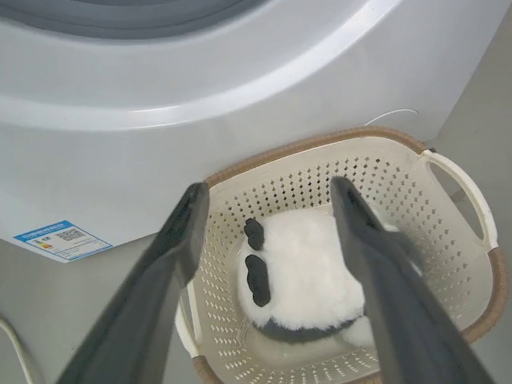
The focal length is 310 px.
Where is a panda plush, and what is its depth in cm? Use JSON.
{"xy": [300, 296], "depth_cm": 31.5}
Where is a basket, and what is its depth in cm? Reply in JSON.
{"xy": [255, 369], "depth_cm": 32.7}
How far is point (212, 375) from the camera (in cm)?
26.3
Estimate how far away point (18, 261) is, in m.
0.50
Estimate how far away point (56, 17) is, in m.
0.21
